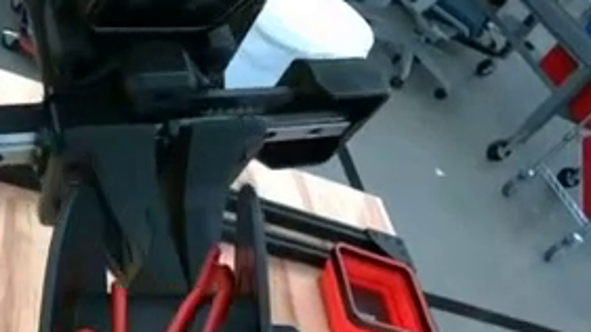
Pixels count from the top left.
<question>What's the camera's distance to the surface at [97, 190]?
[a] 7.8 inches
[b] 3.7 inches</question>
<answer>[a]</answer>
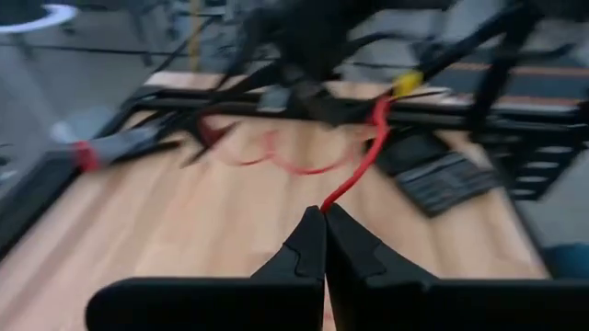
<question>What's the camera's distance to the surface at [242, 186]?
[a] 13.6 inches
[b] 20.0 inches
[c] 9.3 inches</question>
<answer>[b]</answer>
